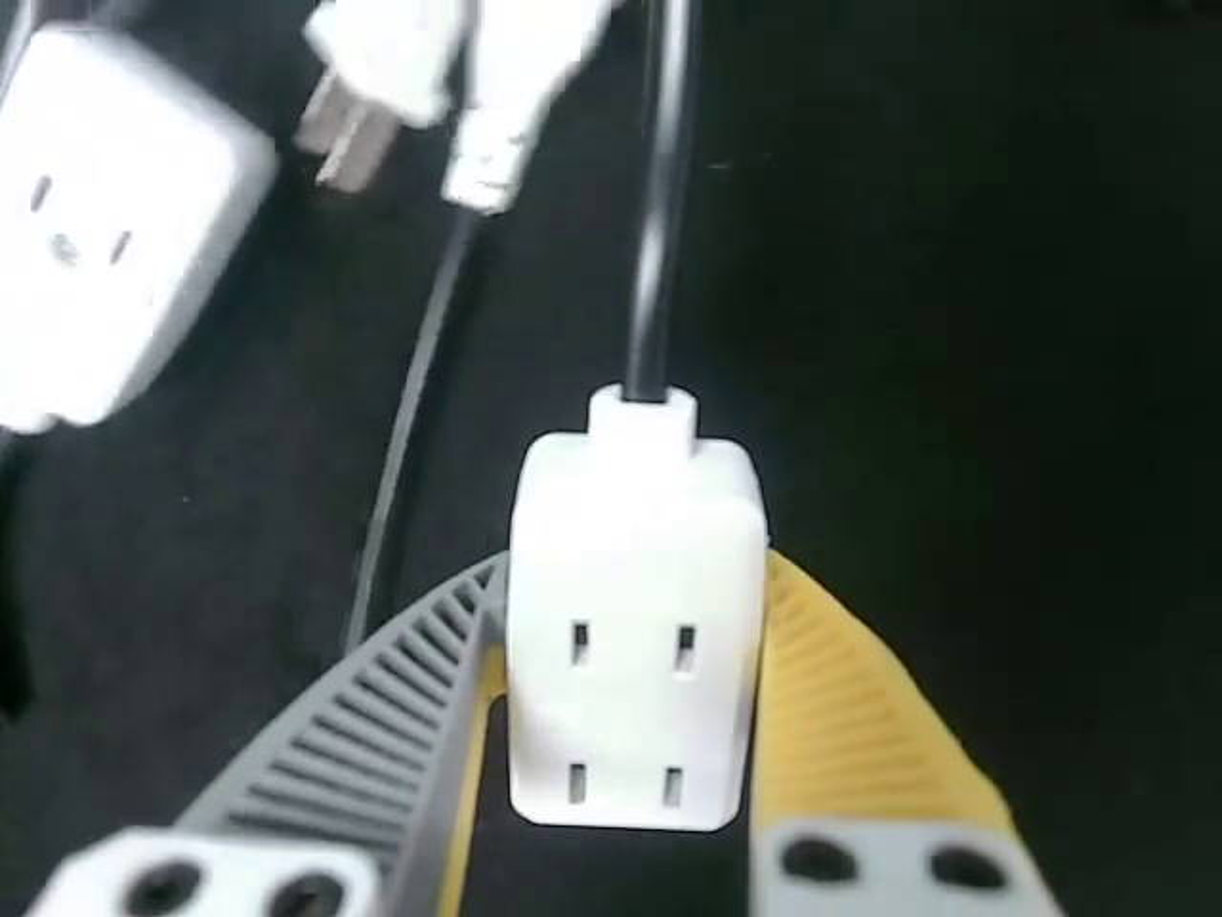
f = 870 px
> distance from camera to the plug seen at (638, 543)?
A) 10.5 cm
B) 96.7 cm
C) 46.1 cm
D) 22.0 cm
A
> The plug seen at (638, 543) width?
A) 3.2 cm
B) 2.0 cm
A
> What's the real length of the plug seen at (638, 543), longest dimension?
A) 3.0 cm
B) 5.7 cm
B
